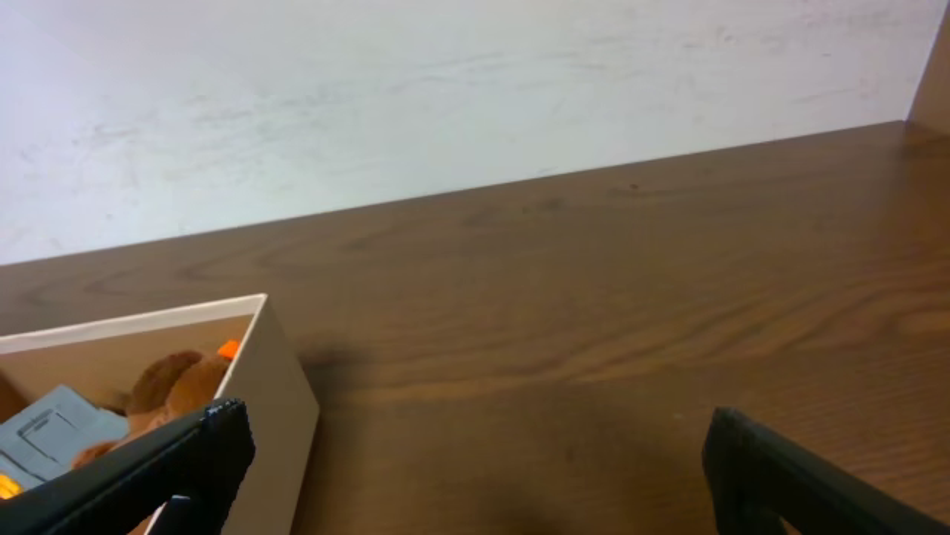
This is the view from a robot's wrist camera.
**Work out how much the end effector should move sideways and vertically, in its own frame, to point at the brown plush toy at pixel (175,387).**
Left 15.0cm, then down 8.5cm.

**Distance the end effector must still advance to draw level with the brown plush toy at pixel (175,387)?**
12.2cm.

